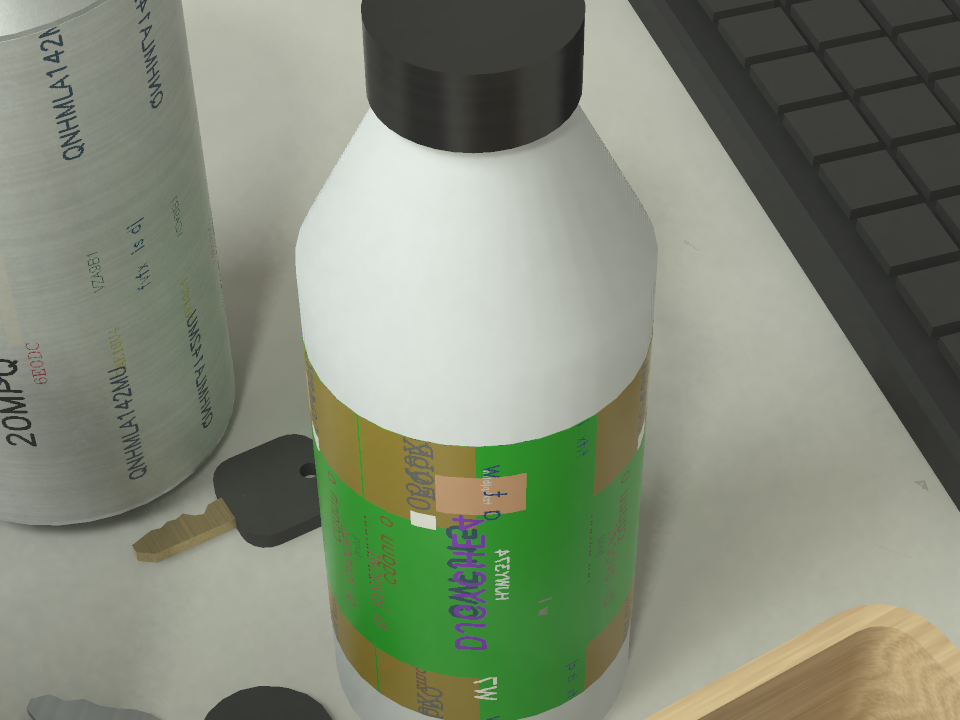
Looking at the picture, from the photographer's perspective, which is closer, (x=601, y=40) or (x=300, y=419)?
(x=300, y=419)

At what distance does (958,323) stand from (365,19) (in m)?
0.18

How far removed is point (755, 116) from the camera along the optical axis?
45.2 centimetres

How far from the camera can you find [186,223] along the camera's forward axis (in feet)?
1.17

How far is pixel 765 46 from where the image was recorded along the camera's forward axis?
466mm

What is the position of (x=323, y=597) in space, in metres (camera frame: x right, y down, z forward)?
(-0.030, 0.045, 0.374)

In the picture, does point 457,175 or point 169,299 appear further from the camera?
point 169,299

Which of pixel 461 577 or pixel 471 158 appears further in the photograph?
pixel 461 577

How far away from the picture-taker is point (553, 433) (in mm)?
287

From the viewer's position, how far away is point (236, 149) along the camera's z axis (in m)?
0.47

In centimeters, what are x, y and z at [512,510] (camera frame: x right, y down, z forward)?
(0.5, 2.3, 29.7)

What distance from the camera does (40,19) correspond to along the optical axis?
303 millimetres

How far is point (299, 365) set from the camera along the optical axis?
1.368ft

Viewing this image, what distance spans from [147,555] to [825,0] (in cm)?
21.8

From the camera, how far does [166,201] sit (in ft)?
1.13

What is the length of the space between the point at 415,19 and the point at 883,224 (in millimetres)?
186

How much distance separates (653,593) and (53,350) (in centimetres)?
12.0
